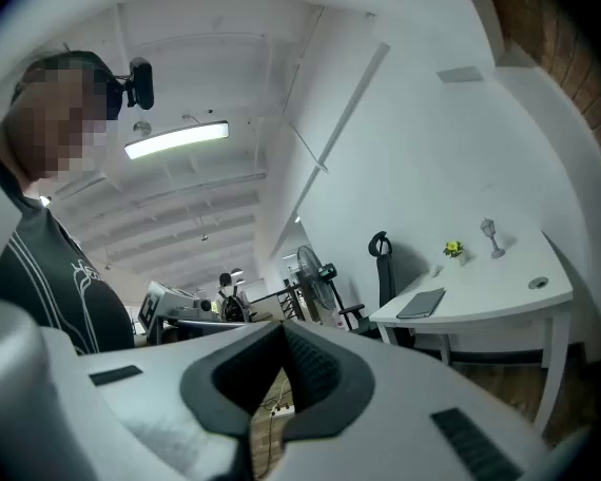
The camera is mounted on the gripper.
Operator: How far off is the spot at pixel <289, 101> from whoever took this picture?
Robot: Close to 5ft.
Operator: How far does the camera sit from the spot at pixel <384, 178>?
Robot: Roughly 3ft.
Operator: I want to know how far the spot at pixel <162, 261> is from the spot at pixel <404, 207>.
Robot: Roughly 19ft in a straight line.
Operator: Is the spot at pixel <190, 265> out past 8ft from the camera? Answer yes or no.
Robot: yes
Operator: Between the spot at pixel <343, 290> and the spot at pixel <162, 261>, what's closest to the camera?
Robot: Looks like the spot at pixel <343, 290>.
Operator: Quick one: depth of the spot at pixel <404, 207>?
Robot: Around 3ft.
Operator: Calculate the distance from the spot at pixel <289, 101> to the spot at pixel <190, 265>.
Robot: The distance is about 17ft.
